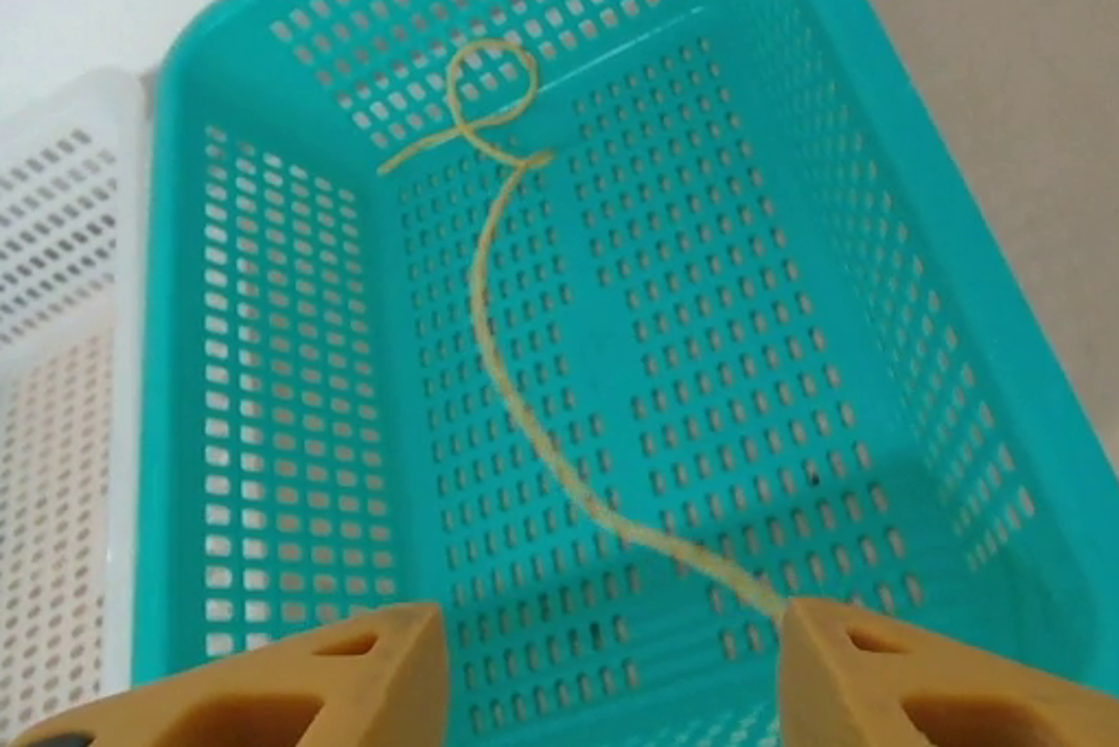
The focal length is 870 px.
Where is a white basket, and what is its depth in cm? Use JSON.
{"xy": [16, 253], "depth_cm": 45.2}
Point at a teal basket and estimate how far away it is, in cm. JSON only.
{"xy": [760, 314], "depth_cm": 32.3}
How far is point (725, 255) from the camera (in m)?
0.339
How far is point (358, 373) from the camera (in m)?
0.370
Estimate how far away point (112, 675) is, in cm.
25.5
